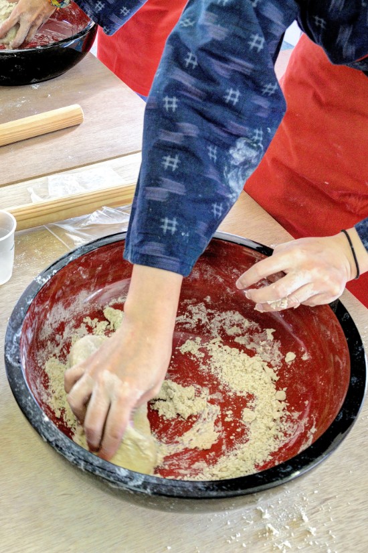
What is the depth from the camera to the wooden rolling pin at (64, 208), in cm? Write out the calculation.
Opposite edges: (15, 219), (134, 191)
Actual size across the view ≈ 24.0 cm
Apparent size = √((134 - 15)² + (219 - 191)²) = 122 px
Focal length ≈ 560 px
Depth = focal length · actual size / apparent size = 560 · 24.0 / 122 = 110.2 cm
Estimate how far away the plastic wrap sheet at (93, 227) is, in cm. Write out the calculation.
Opposite edges: (50, 232), (130, 206)
Actual size across the view ≈ 16.6 cm
Apparent size = √((130 - 50)² + (232 - 206)²) = 84 px
Depth = focal length · actual size / apparent size = 560 · 16.6 / 84 = 110.7 cm
